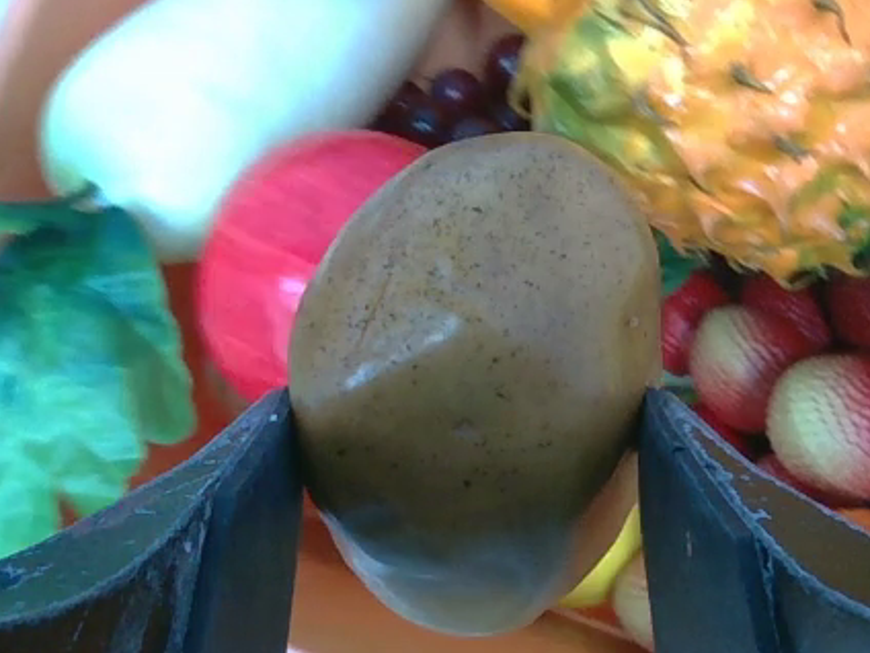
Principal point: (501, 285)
Input: From the gripper camera's point of view, where exactly is the red apple? Please answer with x, y, z in metres using the axes x right, y down, z forward.
Output: [-0.047, -0.019, 0.200]
Input: Where would the brown potato-like toy be in the camera's coordinate system (x right, y down, z forward)? Give x, y, z in metres.
Output: [-0.004, 0.007, 0.118]
